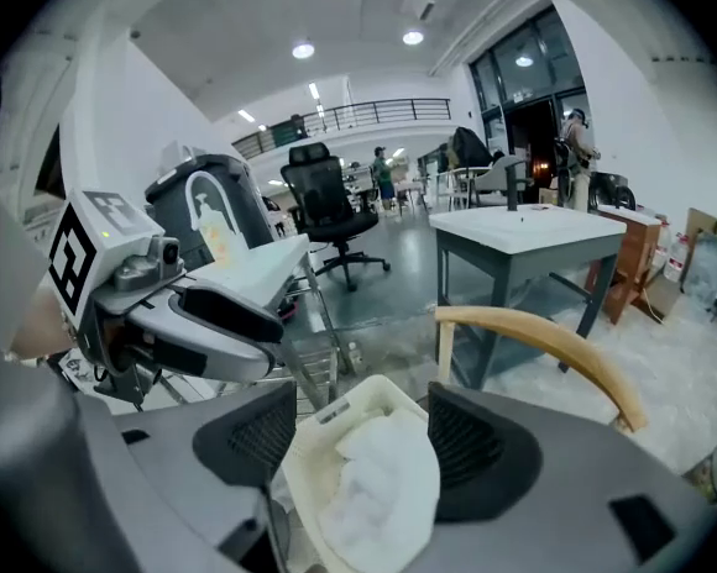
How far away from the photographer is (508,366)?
0.638 meters

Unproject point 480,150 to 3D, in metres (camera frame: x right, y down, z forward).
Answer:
(1.266, -1.444, 1.516)

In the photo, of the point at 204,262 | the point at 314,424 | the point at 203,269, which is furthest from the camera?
the point at 204,262

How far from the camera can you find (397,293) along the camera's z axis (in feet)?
3.943

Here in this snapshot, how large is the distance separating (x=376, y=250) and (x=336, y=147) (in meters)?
4.830

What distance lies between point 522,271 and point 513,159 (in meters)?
1.407

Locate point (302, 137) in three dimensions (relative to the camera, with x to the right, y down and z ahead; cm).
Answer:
(-167.7, -448.1, 468.2)

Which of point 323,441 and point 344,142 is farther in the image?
point 344,142

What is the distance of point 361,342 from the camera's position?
100.9 centimetres

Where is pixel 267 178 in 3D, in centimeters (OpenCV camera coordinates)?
(-278.9, -335.5, 502.4)

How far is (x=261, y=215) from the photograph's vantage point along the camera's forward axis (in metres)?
1.071

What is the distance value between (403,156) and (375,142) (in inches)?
38.48

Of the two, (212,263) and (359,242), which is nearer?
(212,263)

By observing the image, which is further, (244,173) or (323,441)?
(244,173)

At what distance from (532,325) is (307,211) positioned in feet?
5.117

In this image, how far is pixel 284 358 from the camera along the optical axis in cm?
40.9

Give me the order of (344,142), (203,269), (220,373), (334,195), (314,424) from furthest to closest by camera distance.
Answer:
(344,142)
(334,195)
(203,269)
(314,424)
(220,373)

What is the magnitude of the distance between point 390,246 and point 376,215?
82.9 centimetres

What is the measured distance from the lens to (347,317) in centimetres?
106.5

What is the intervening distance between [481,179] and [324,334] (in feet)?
5.455

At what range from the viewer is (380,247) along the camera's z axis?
2104 millimetres

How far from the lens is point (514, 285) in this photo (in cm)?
35.8

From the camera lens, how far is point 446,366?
0.392 m
